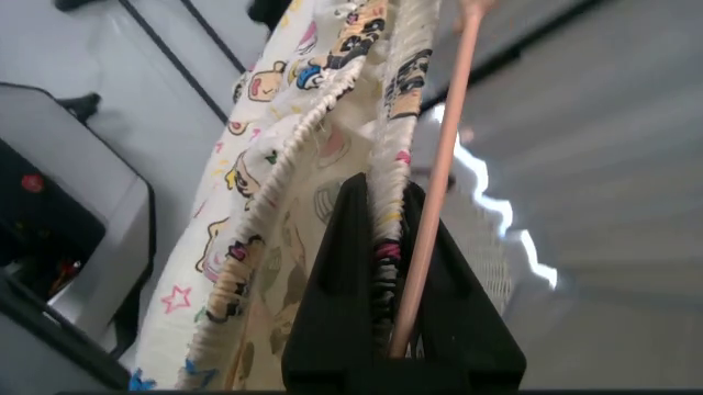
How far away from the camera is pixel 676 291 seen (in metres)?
1.13

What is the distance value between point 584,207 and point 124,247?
55.37 inches

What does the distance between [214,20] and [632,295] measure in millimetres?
1654

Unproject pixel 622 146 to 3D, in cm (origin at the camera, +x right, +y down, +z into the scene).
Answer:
(80.8, -15.4, 104.6)

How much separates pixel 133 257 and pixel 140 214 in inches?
3.21

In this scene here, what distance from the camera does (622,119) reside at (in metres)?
0.99

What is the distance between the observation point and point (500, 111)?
1212 millimetres

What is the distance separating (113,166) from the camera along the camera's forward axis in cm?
65.6

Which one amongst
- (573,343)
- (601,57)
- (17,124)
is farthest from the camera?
(573,343)

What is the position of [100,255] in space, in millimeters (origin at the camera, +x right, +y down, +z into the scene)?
(-447, 102, 626)

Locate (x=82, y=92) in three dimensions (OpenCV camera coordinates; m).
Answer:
(-0.672, -0.265, 0.878)

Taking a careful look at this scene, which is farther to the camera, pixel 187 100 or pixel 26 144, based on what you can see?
pixel 187 100

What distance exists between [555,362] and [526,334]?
0.527 ft

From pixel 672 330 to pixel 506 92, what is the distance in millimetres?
879

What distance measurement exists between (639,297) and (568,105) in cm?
71.0

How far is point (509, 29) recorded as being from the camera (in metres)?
1.00

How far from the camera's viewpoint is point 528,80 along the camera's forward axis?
3.548 feet

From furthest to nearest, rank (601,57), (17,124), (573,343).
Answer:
1. (573,343)
2. (601,57)
3. (17,124)

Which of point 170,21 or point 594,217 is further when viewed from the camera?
point 594,217

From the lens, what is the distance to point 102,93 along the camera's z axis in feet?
2.93

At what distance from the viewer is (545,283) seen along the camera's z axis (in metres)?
1.49

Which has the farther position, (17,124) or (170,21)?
(170,21)

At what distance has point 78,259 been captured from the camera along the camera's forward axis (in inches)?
24.04
